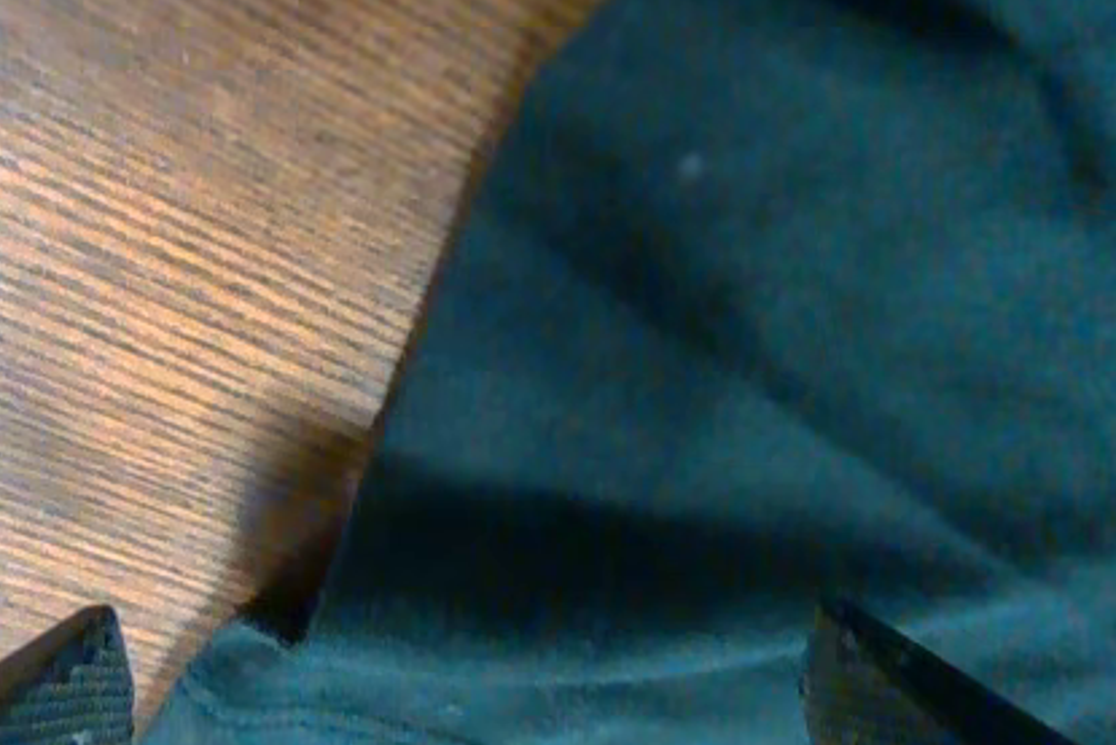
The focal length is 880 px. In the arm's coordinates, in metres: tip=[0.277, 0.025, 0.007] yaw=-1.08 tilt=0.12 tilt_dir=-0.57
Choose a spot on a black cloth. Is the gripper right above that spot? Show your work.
Black cloth: at (875, 342)
Spot straight below the gripper: (451, 551)
Gap right in the image ≈ 0.053 m
Gap up in the image ≈ 0.026 m
Image right, in the arm's axes = (cos(yaw), sin(yaw)) = (cos(-1.08), sin(-1.08)) = (0.471, -0.882)
Image up, in the arm's axes = (-sin(yaw), cos(yaw)) = (0.882, 0.471)
Move = gap right × image right + gap up × image up = 0.053 × (0.471, -0.882) + 0.026 × (0.882, 0.471) = (0.048, -0.034) m
Goal = tip + move = (0.277, 0.025) + (0.048, -0.034) = (0.325, -0.009) m
Distance to move = √(0.048² + (-0.034)²) = 0.059 m
Lined up (within 0.02 m)? 0.059 ≥ 0.02, so no
